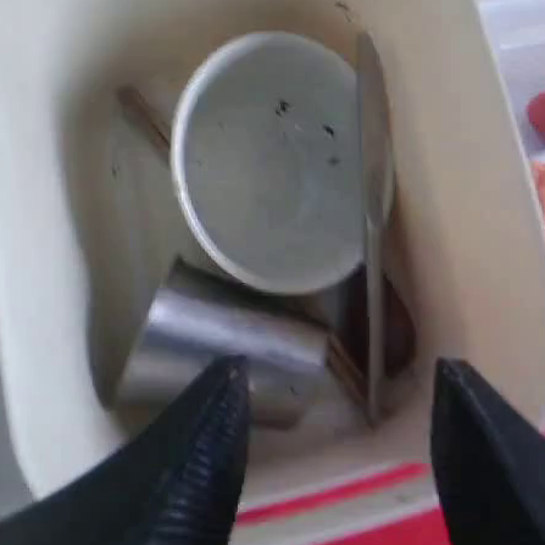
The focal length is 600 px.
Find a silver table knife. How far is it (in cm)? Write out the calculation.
Pixel: (372, 92)
Endpoints: (372, 39), (383, 376)
Size in the image = √((383 - 372)² + (376 - 39)²) = 337 px
Real size ≈ 17.5 cm
Depth = focal length × real size / size in the image = 600 × 17.5 / 337 = 31.2 cm
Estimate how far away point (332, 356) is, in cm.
32.2
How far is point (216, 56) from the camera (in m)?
0.290
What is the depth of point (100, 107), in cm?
32.9
